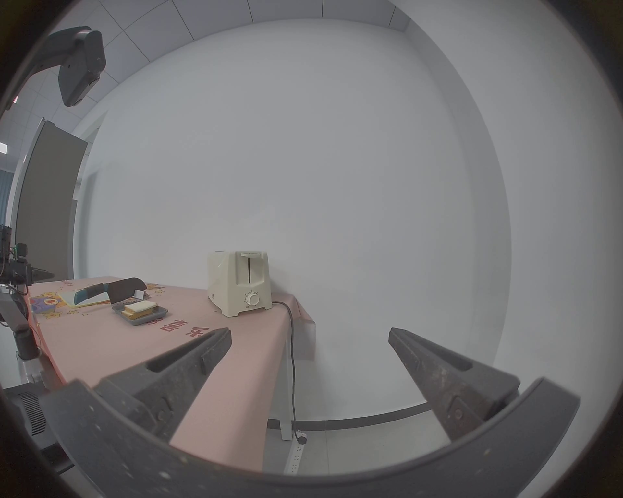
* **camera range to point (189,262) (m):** 0.627
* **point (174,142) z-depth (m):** 0.640
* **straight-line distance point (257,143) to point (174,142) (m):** 0.506
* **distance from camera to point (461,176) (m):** 0.572
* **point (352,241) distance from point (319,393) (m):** 0.677
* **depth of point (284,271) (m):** 0.620
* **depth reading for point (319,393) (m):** 0.607
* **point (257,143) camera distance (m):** 0.632
